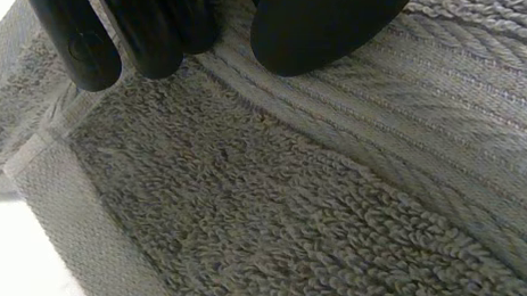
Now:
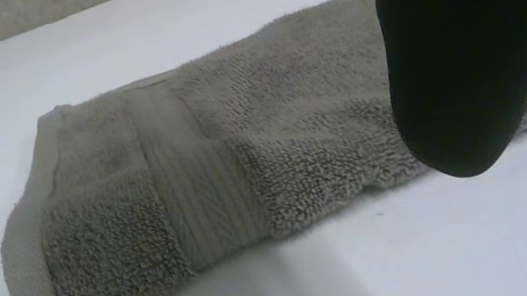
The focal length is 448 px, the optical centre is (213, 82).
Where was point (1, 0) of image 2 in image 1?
out of view
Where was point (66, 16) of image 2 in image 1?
out of view
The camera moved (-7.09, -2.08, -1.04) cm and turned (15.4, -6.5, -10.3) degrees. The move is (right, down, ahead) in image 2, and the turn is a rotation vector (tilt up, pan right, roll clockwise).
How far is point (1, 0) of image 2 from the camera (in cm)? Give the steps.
Same point in image 1: out of view, so can't triangulate
Estimated depth ~ 63.5 cm
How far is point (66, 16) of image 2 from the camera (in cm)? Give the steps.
Same point in image 1: out of view, so can't triangulate
Estimated depth ~ 66.8 cm
